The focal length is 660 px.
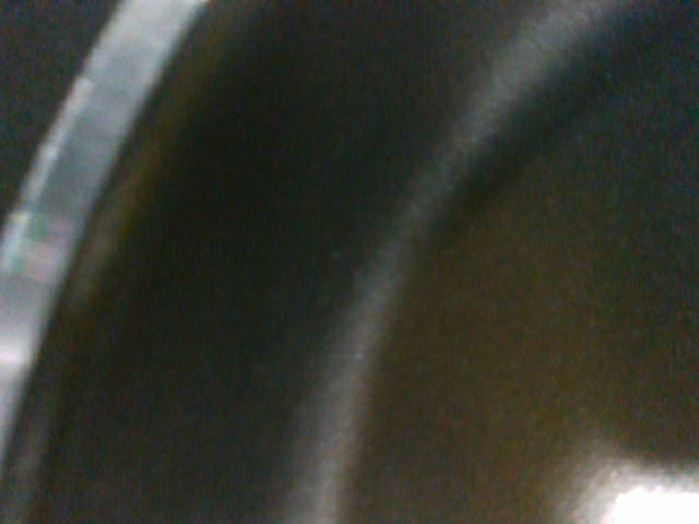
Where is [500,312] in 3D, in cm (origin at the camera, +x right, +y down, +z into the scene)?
(1.9, 0.6, 8.3)

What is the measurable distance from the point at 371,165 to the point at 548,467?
0.140 feet

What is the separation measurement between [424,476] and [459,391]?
0.037 ft

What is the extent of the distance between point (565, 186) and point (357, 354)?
33 mm

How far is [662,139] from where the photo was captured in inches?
3.25

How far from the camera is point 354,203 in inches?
3.11

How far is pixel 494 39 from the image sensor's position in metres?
0.078

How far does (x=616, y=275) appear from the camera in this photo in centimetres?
8.2

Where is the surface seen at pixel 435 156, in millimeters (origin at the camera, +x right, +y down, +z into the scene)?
(10, -13, 81)

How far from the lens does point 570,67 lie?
0.082 m

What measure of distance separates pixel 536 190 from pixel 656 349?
2.4cm

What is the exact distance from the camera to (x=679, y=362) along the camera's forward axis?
82mm

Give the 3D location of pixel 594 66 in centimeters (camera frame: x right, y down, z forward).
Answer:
(3.0, -2.4, 8.2)

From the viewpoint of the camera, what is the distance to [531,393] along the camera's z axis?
0.082 m

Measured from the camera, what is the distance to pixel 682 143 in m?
0.083

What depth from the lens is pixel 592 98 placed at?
0.083 m
